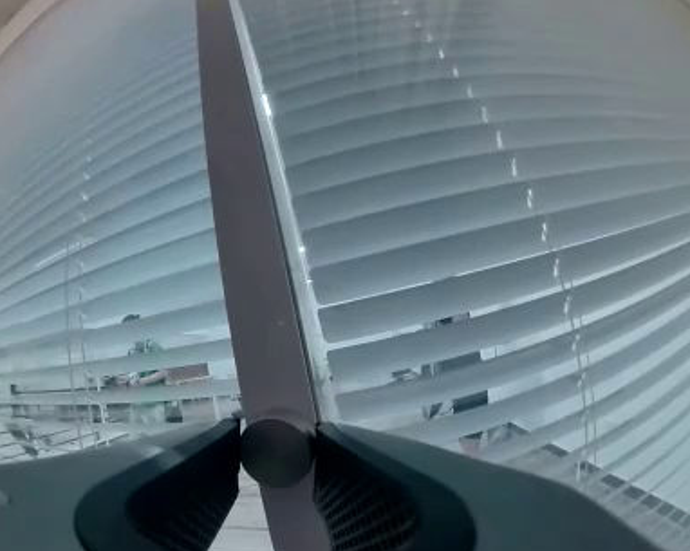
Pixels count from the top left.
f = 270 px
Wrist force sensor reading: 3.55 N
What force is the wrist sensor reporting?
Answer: The wrist sensor is reporting 3.55 N.
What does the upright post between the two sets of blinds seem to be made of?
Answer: Painted metal or plastic
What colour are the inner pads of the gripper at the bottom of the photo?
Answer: The gripper's inner pads are black.
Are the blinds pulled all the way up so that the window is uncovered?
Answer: No, the blinds are lowered over the window.
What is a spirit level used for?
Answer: A spirit level is used to check whether a surface is perfectly horizontal or vertical.
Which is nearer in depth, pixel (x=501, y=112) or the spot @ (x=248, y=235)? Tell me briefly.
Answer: Looks like the spot @ (x=248, y=235).
